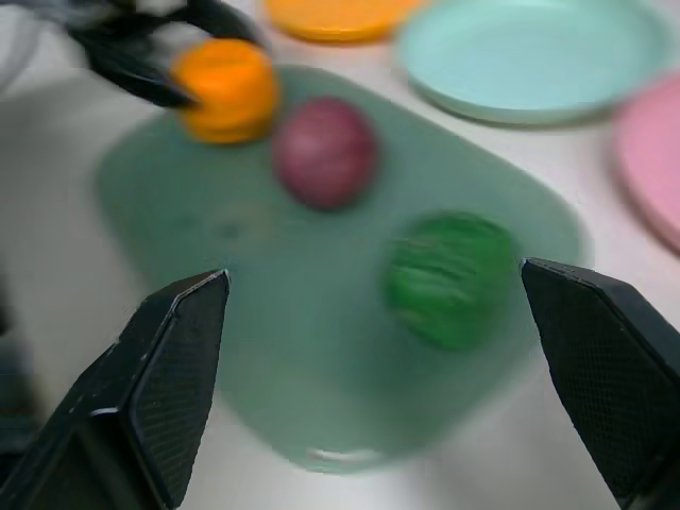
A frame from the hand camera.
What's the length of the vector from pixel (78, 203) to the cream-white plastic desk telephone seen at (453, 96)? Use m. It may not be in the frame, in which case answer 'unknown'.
unknown

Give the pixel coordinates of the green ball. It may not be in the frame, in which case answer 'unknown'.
(448, 279)

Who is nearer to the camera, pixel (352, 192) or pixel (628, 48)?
pixel (352, 192)

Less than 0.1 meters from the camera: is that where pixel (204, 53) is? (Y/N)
N

